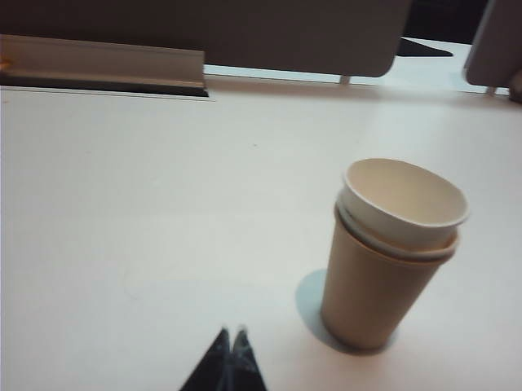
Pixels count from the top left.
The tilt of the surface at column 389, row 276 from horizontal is 81 degrees.
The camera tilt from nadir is 57 degrees.
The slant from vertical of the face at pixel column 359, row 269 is 8 degrees.
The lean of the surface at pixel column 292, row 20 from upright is 2 degrees.
